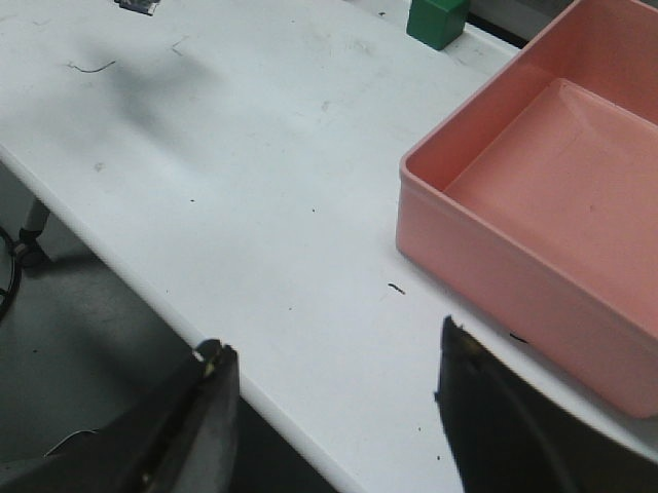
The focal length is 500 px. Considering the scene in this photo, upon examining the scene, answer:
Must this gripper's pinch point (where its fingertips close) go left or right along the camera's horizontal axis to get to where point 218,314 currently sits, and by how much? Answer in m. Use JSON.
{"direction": "left", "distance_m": 0.085}

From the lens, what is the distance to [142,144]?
48.0 centimetres

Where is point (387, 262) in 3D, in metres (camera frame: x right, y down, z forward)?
(0.051, 0.023, 0.420)

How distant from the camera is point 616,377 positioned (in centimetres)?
33.1

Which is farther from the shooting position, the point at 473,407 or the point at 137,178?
the point at 137,178

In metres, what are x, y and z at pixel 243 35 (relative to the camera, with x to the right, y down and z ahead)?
(-0.094, -0.226, 0.578)

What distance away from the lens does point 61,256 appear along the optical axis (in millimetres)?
1222

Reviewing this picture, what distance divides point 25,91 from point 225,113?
0.662ft

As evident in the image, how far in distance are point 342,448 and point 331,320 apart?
0.09 meters

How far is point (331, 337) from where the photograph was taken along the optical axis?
1.251ft

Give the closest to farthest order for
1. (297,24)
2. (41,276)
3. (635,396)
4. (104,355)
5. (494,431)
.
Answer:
(494,431), (635,396), (297,24), (104,355), (41,276)

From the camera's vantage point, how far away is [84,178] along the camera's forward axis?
45.4 centimetres

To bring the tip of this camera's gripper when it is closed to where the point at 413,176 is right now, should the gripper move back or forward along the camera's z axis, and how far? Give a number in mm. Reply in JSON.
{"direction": "forward", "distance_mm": 224}

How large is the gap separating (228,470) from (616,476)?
0.07 metres

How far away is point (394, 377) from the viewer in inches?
14.41

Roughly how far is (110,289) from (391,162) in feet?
3.01

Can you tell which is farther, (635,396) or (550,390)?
(550,390)

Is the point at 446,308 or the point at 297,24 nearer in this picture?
the point at 446,308

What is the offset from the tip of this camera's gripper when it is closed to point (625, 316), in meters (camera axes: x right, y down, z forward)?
(0.166, 0.015, 0.172)

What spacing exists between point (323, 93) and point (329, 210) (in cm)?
15.1

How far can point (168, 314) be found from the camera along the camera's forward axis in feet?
1.27

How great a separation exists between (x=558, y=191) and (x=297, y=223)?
238 millimetres

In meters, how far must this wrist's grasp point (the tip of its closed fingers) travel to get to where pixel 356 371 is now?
0.26

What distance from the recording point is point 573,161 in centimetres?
48.3

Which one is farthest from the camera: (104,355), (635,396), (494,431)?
(104,355)

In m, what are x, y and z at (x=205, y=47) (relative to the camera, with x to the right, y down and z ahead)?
(-0.133, -0.207, 0.563)

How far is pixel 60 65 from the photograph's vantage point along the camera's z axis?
535 mm
